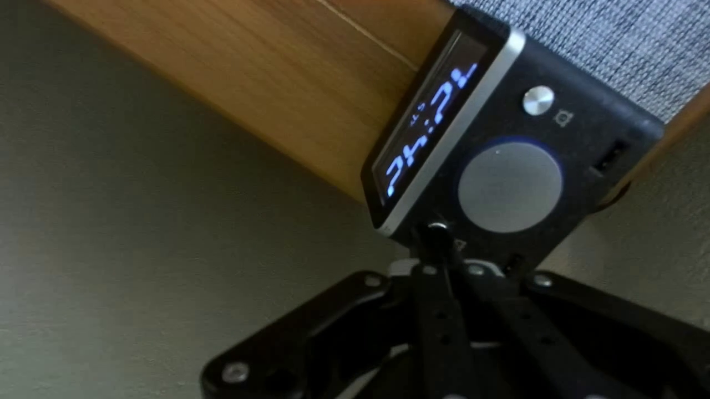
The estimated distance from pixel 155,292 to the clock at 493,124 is 36.4cm.
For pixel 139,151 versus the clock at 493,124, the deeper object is pixel 139,151.
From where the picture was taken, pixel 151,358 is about 35.3cm away.
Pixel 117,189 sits 44.6cm from the camera.
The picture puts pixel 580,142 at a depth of 15.2cm.
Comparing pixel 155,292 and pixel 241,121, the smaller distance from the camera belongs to pixel 241,121.
